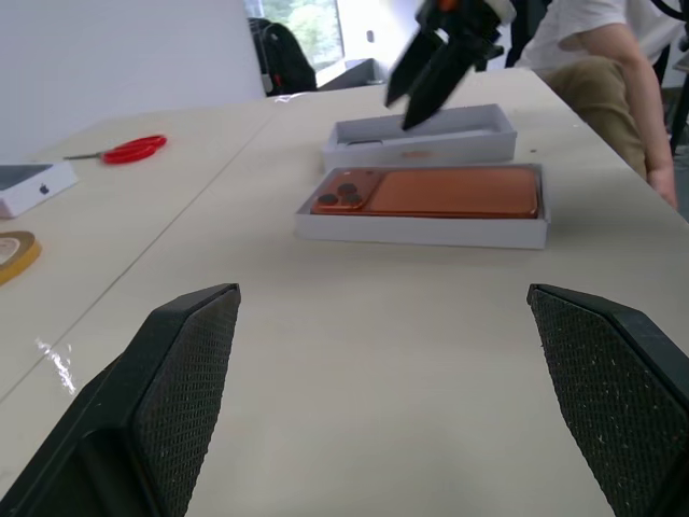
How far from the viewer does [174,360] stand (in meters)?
0.067

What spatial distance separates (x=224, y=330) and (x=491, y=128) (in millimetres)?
426

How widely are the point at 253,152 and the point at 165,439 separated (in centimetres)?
48.1

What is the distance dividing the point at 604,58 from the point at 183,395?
110.8cm

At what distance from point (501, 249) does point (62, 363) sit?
27.2 cm

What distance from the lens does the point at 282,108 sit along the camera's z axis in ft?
2.206

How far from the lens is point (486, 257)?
26.6cm

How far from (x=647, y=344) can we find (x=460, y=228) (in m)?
0.212

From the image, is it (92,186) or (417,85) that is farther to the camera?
(92,186)

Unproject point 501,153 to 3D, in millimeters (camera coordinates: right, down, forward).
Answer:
(142, -99, 388)

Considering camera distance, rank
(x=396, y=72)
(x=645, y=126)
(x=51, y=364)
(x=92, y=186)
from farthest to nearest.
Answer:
(x=645, y=126)
(x=92, y=186)
(x=396, y=72)
(x=51, y=364)

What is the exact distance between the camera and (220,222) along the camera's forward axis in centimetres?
36.4

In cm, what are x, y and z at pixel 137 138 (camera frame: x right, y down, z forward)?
(-32.4, -19.3, 65.8)

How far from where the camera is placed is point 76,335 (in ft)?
0.862

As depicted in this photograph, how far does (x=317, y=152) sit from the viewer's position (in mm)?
473

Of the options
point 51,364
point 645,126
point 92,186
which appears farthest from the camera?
point 645,126

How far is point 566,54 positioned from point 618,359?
112.7cm

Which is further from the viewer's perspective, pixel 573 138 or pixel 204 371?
pixel 573 138

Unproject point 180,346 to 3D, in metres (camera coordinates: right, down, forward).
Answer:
(-0.027, 0.014, 0.070)

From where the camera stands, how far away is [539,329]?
0.097m

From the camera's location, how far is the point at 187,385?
0.072m

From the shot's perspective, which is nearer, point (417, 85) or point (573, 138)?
point (417, 85)

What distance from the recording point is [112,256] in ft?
1.120
